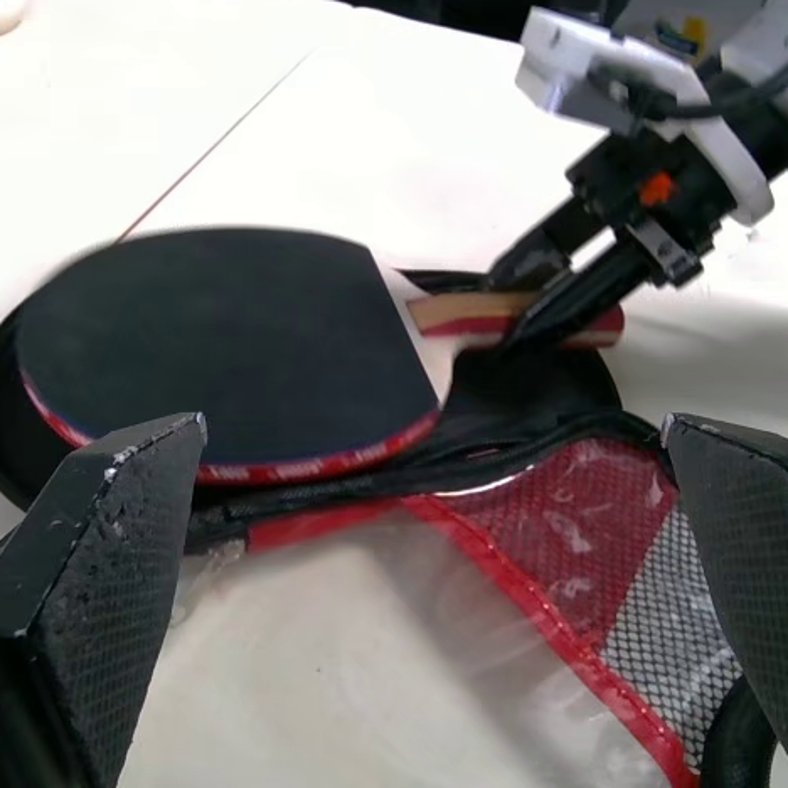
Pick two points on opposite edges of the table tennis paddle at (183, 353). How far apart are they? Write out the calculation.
True span: about 16.5 cm
Endpoints: (15, 347), (451, 364)
Span in the image = sqrt((451 - 15)^2 + (364 - 347)^2) = 436 px
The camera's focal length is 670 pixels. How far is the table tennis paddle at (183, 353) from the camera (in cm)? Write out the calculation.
Depth = focal length * true span / span in the image = 670 * 16.5 / 436 = 25.4 cm
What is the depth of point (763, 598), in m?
0.08
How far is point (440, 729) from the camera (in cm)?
20.3
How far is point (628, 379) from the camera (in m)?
0.32
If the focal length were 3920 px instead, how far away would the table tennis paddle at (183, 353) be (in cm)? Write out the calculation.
Depth = focal length * true span / span in the image = 3920 * 16.5 / 436 = 148.3 cm
